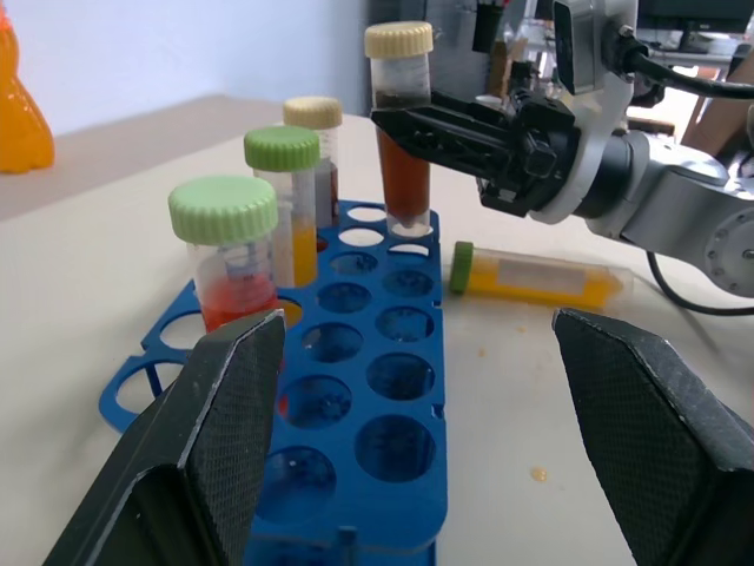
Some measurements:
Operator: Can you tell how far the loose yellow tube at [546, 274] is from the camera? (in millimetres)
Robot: 304 mm
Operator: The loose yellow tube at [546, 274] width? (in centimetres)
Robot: 3.2 cm
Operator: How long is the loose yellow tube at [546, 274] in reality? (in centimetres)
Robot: 10.9 cm
